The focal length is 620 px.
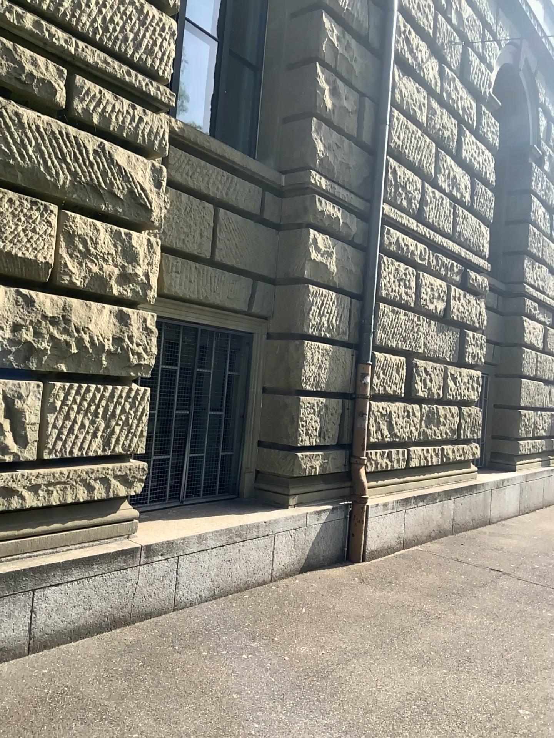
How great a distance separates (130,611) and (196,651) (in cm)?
59

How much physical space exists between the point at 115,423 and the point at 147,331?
65 centimetres

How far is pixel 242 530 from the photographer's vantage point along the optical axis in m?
4.75

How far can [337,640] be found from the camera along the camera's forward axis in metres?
3.92

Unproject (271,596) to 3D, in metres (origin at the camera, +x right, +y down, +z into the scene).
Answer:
(-0.03, 1.77, 4.62)

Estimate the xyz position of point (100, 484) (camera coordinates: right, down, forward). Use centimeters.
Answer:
(-110, 78, 387)

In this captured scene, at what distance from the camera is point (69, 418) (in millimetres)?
3674

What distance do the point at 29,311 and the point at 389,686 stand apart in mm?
2900

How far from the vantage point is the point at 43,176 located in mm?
3477

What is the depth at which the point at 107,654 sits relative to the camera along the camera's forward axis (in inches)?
134

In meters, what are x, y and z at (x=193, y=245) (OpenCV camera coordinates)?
(-0.66, -0.93, 4.94)

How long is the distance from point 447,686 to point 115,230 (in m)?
3.36

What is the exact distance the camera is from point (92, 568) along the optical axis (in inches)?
144

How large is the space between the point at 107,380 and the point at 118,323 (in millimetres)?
374

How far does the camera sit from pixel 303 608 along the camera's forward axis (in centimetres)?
441

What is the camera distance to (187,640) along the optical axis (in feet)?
12.1

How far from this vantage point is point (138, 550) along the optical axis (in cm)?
392
